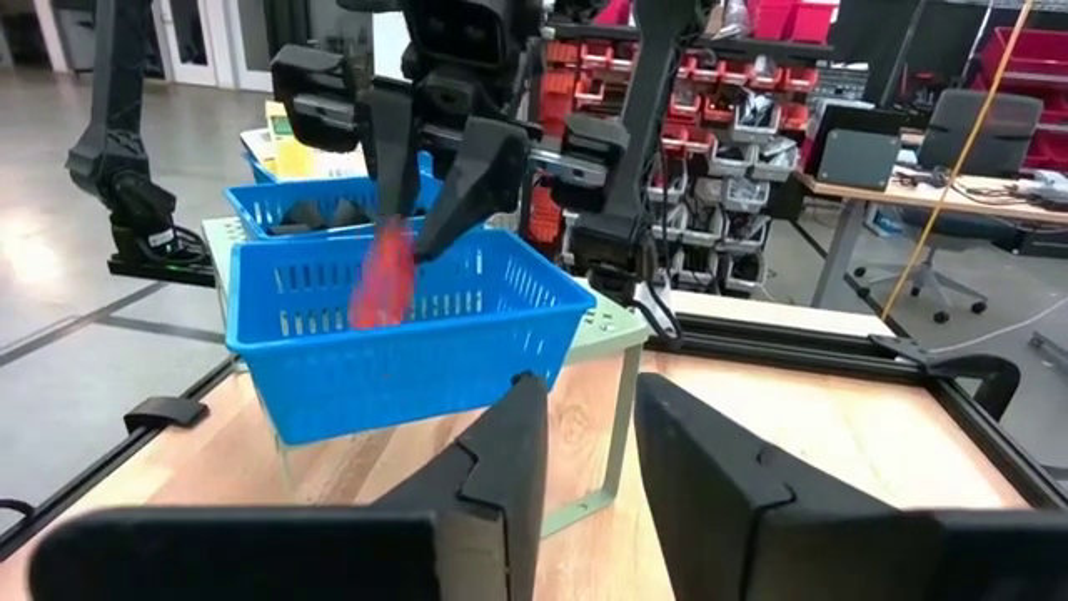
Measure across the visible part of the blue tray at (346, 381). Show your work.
True size ≈ 14.2 cm
Opposite edges: (227, 345), (576, 327)
Apparent size = √((576 - 227)² + (345 - 327)²) = 349 px
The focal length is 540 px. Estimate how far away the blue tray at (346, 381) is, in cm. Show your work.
Distance = focal length · true size / apparent size = 540 · 14.2 / 349 = 22.0 cm
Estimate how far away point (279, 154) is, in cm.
42.9
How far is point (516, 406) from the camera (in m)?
0.087
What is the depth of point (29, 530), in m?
0.346
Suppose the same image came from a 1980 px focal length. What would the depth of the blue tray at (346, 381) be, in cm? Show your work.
Distance = focal length · true size / apparent size = 1980 · 14.2 / 349 = 80.6 cm
